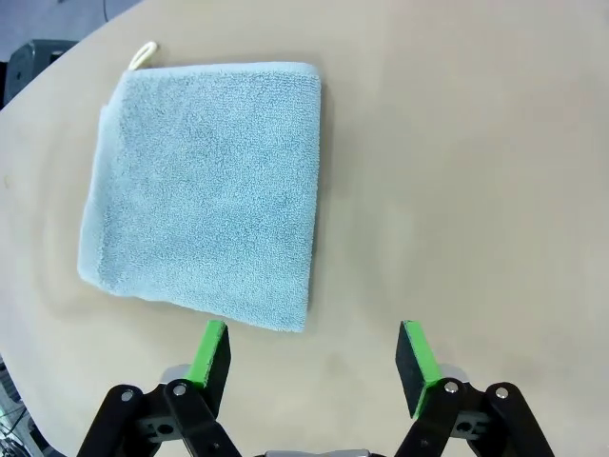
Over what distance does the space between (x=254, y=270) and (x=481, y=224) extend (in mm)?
157

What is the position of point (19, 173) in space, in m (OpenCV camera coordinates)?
(-0.357, -0.079, 0.315)

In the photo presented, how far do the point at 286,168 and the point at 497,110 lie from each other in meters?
0.142

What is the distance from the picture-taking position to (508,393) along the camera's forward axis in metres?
0.088

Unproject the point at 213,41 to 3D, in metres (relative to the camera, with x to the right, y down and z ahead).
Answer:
(-0.069, -0.145, 0.220)

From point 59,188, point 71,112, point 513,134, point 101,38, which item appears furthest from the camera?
point 59,188

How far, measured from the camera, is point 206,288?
251 mm

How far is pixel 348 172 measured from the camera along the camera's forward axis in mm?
218

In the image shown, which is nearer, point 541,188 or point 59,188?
point 541,188

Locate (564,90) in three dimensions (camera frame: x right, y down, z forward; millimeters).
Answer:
(170, -96, 166)

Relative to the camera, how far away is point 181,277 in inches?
10.02

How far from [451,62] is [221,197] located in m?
0.181

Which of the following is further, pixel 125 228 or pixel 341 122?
pixel 125 228

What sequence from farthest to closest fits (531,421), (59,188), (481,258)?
1. (59,188)
2. (481,258)
3. (531,421)

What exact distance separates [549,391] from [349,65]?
293mm

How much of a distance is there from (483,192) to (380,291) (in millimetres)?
96

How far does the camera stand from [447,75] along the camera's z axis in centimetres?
18.7

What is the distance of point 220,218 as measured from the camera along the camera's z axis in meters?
0.240

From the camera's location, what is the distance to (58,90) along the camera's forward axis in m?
0.271

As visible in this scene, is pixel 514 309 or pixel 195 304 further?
pixel 195 304

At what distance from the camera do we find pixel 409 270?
8.76 inches

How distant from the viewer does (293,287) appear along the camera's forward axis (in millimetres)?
235

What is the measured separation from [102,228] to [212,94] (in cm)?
13.9
